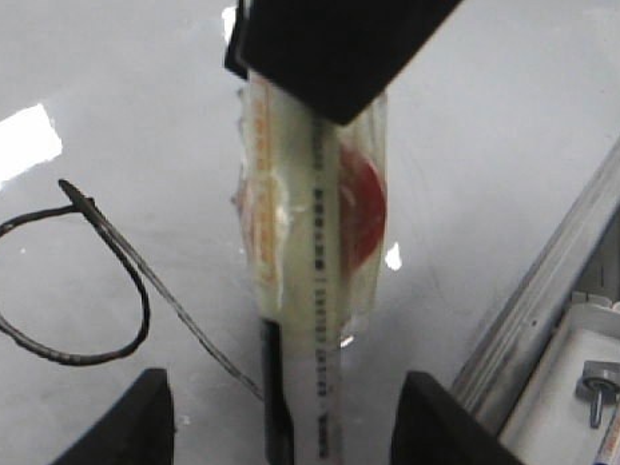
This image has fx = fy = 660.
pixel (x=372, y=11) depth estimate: 0.10 metres.
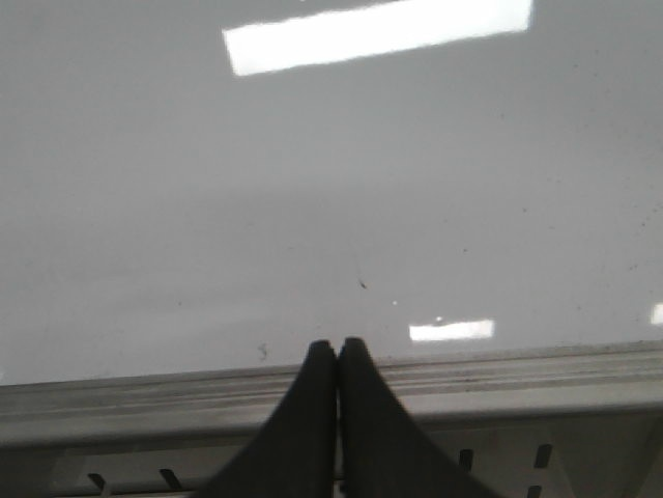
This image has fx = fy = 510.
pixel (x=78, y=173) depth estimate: 0.19 metres.
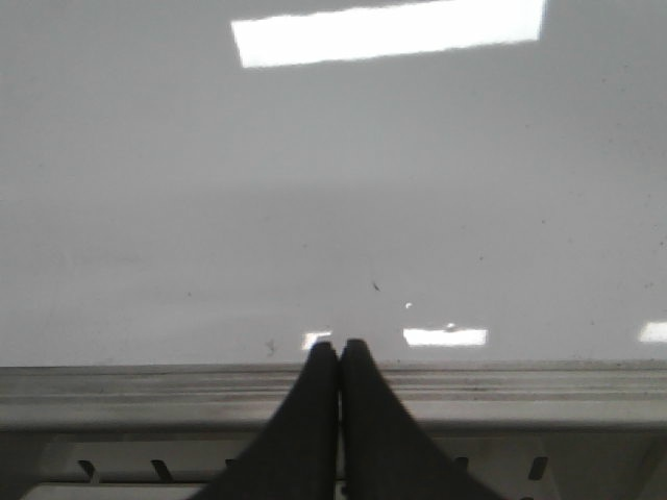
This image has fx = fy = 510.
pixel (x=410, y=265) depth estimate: 0.18 metres.
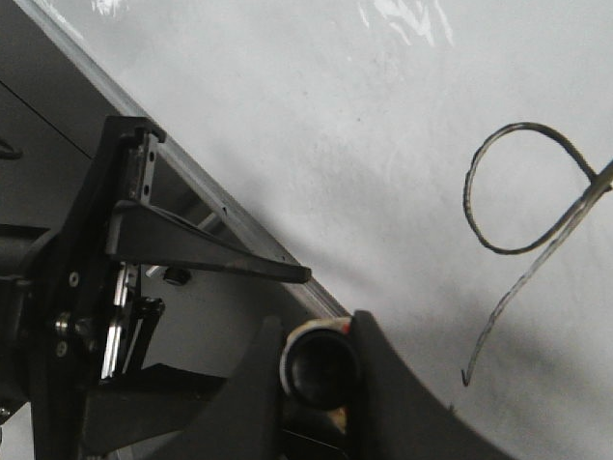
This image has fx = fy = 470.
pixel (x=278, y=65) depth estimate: 0.27 metres.
